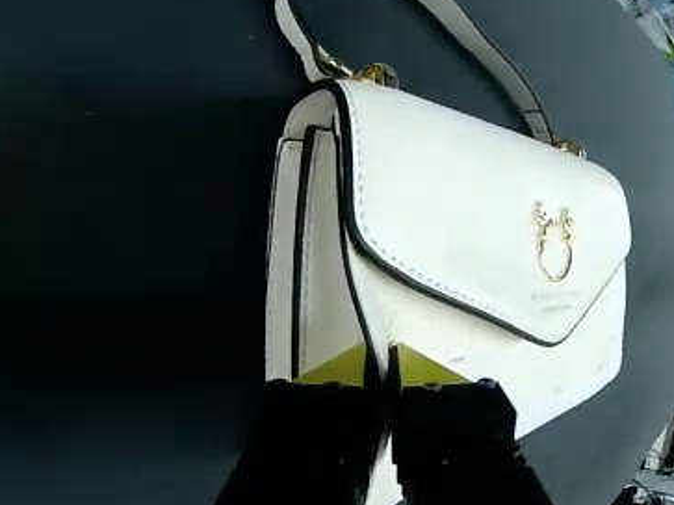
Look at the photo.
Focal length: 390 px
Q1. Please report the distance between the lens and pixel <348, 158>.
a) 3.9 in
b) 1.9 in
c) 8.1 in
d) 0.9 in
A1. a

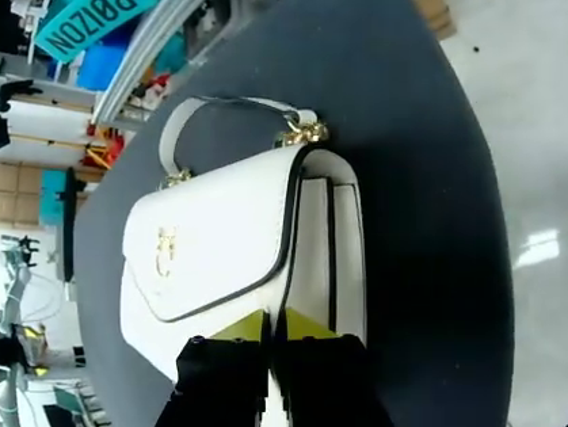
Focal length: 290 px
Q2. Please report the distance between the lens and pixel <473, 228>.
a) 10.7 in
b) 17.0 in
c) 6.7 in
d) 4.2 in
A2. d

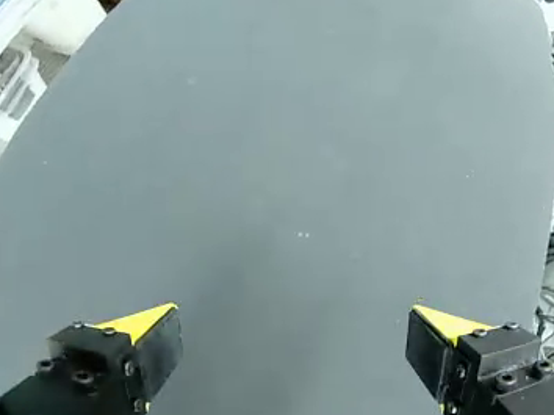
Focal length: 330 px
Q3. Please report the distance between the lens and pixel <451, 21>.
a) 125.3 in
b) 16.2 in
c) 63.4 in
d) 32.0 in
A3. b

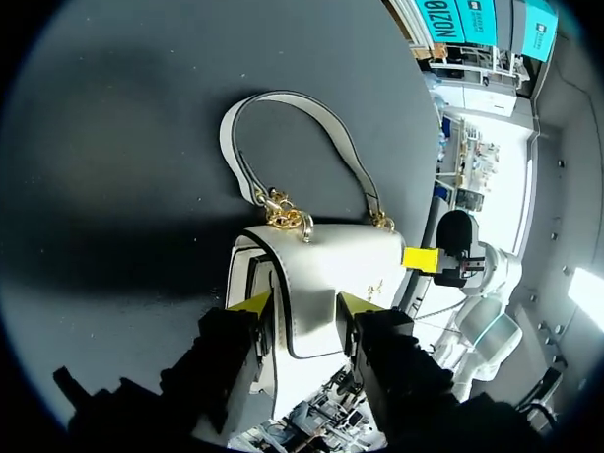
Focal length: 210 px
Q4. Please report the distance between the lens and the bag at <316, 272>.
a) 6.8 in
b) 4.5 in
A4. b

